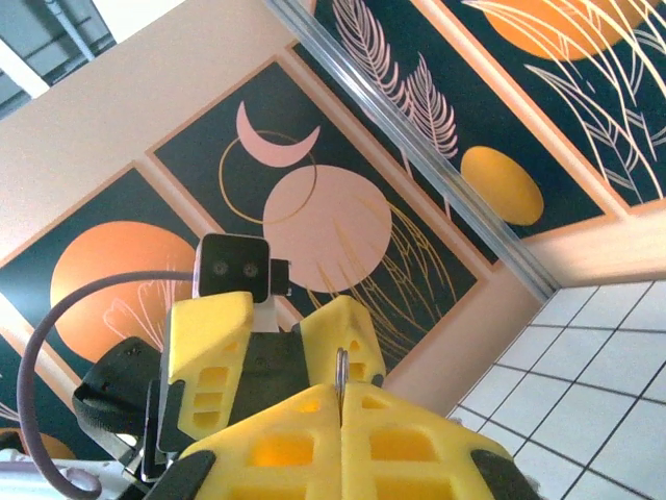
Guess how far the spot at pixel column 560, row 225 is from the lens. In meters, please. 0.702 meters
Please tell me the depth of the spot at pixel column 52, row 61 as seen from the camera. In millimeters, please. 2627 millimeters
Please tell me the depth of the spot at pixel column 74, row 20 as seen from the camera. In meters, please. 2.553 meters
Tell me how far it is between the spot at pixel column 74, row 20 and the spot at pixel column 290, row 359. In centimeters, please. 320.9 centimeters
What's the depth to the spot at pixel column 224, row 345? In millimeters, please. 143 millimeters
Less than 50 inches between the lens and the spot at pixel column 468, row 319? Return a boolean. True
